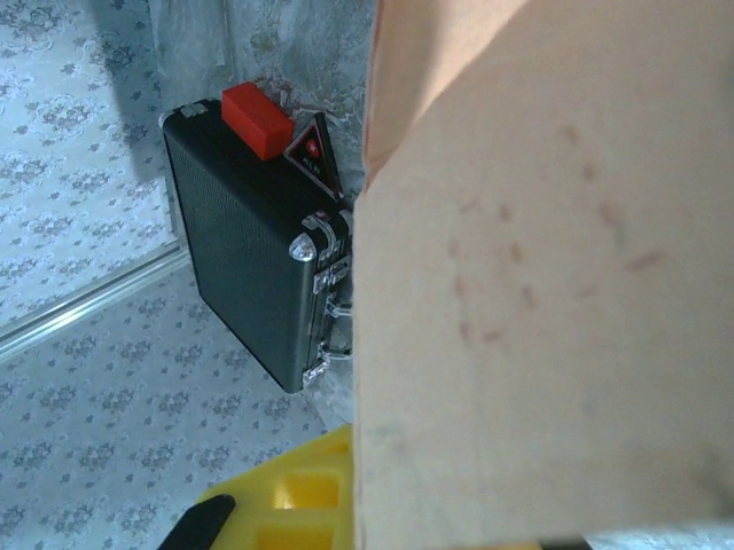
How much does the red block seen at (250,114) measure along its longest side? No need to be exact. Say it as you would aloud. Seven centimetres
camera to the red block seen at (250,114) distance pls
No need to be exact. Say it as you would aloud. Thirty-six centimetres
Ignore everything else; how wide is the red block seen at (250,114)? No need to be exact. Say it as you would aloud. Four centimetres
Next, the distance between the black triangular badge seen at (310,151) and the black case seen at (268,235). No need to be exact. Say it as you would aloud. Seven centimetres
